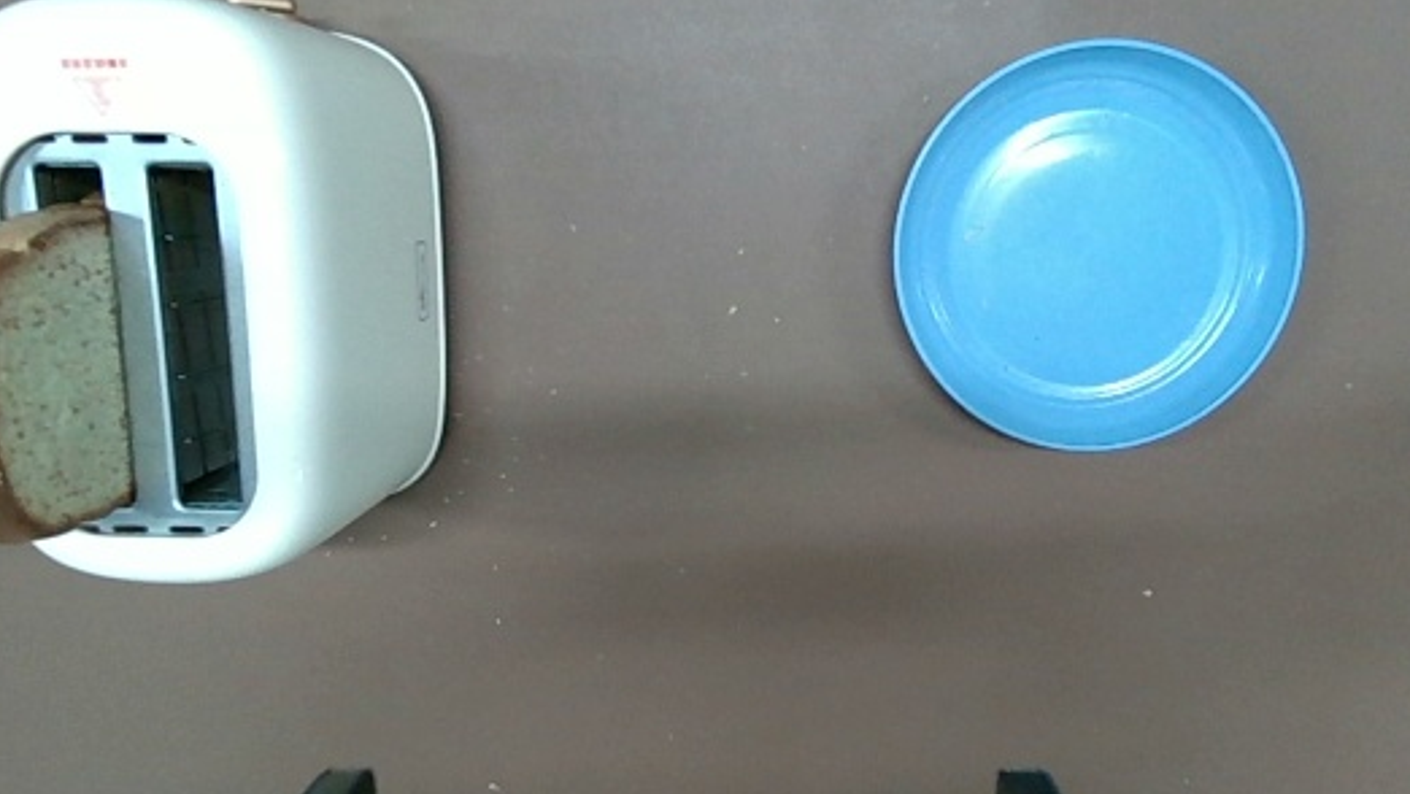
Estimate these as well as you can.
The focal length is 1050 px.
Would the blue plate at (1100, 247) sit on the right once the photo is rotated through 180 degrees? no
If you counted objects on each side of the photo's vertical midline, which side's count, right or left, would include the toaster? left
